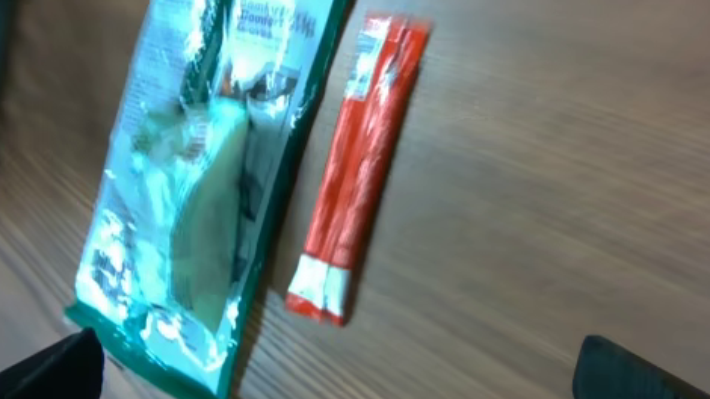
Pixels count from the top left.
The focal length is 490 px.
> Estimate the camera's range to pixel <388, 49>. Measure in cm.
23.3
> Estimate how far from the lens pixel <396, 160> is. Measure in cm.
23.6
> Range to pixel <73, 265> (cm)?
36.2
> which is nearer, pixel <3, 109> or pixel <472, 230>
pixel <472, 230>
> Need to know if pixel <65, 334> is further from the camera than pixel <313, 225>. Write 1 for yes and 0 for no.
1
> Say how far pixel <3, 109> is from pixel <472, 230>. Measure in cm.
41.1
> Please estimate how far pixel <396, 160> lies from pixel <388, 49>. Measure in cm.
5.4
